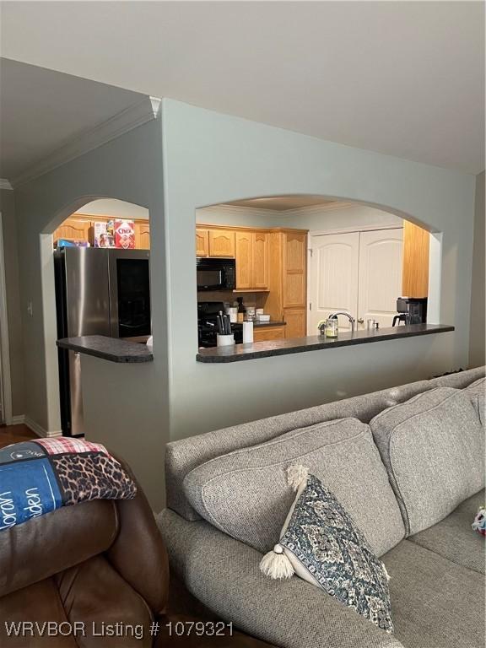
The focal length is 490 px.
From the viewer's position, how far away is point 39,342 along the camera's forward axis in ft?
14.4

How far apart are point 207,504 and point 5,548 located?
597mm

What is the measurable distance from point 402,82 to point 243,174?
0.92m

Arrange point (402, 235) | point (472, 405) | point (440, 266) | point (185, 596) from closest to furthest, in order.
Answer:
point (185, 596) → point (472, 405) → point (440, 266) → point (402, 235)

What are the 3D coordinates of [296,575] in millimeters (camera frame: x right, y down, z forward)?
(143, 669, 1316)

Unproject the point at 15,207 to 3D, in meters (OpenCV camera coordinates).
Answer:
(-2.12, -1.08, 4.59)

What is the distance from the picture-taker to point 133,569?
121 cm

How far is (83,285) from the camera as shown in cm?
421

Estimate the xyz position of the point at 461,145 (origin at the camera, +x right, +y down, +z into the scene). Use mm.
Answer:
(1535, -1256, 3473)

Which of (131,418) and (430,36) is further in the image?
(131,418)

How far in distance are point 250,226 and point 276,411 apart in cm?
380

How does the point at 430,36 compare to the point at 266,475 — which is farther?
the point at 430,36

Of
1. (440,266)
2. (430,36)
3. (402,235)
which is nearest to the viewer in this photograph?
(430,36)

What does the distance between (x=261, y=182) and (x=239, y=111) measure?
1.32 feet

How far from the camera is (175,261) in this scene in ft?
8.33

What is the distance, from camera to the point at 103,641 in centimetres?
106

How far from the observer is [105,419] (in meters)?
3.21

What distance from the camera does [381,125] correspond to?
296cm

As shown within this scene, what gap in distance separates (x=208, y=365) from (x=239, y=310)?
367 cm

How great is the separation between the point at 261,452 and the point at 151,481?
1367 mm

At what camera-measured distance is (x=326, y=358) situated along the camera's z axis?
3.32 metres

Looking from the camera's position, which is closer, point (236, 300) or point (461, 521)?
point (461, 521)

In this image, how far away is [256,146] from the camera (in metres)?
2.81
